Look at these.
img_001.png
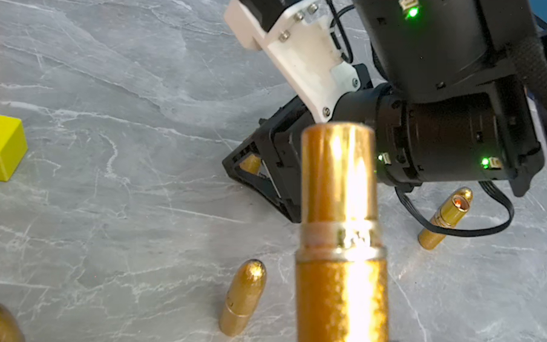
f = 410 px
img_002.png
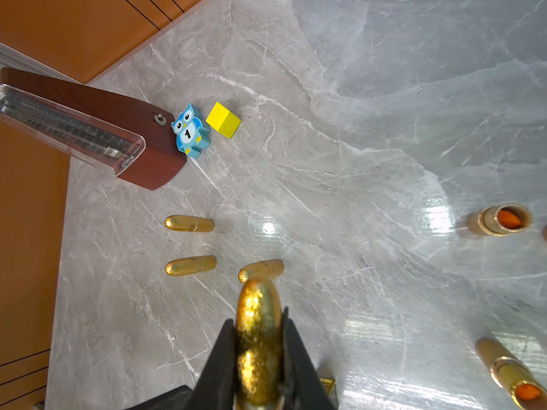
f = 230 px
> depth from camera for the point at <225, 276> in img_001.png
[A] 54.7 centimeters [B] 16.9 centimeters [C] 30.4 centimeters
[C]
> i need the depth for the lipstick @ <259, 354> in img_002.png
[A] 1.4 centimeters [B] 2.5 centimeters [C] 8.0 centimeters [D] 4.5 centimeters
[C]
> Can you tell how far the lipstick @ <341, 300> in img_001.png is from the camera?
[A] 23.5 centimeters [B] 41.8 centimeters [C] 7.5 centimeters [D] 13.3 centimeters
[C]
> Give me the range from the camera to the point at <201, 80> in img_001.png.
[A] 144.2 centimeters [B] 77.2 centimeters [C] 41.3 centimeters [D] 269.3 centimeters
[C]
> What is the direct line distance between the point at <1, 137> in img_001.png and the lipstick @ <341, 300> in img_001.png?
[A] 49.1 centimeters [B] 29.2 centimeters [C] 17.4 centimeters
[B]
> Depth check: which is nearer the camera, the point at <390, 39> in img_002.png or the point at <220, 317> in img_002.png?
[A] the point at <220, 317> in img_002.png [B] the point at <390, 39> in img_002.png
[B]
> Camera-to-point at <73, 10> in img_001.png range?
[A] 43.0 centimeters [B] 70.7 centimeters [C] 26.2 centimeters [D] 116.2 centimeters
[A]
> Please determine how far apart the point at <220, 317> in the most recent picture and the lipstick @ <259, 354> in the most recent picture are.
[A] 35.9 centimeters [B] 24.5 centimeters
[B]
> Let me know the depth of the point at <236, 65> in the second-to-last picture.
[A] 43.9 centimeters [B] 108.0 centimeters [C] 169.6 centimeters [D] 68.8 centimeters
[A]
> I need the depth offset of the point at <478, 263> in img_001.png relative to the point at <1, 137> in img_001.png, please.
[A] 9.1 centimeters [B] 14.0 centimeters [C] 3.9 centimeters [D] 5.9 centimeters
[D]
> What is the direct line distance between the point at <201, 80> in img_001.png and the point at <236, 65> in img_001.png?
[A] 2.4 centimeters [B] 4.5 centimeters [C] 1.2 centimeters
[B]
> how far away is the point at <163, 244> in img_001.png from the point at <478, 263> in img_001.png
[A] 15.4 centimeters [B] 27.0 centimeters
[B]
